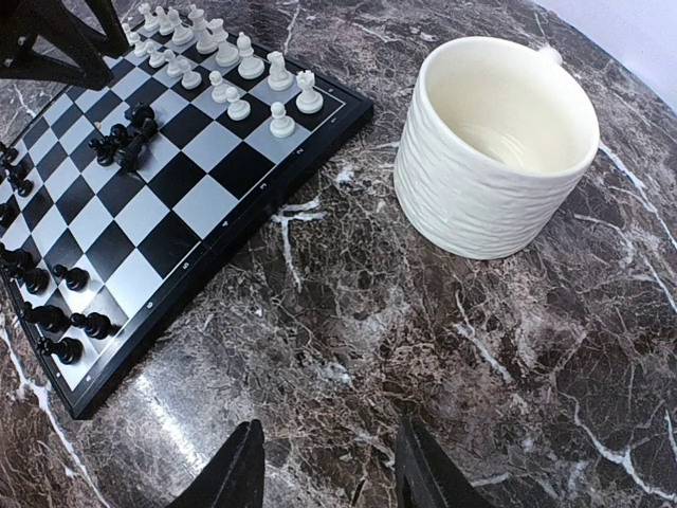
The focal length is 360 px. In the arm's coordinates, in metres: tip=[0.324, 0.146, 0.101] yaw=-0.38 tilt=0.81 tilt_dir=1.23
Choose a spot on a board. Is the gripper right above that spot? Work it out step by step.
Board: pixel (181, 227)
Spot straight below the gripper: (339, 414)
Gap right in the image ≈ -0.093 m
Gap up in the image ≈ 0.104 m
Image right, in the arm's axes = (cos(yaw), sin(yaw)) = (cos(-0.38), sin(-0.38)) = (0.929, -0.371)
Image up, in the arm's axes = (-sin(yaw), cos(yaw)) = (0.371, 0.929)
Move = gap right · image right + gap up · image up = -0.093 · (0.929, -0.371) + 0.104 · (0.371, 0.929) = (-0.048, 0.131) m
New position = tip + move = (0.324, 0.146) + (-0.048, 0.131) = (0.276, 0.277) m
Distance to move = √((-0.048)² + 0.131²) = 0.140 m
Lined up (within 0.02 m)? 0.140 ≥ 0.02, so no
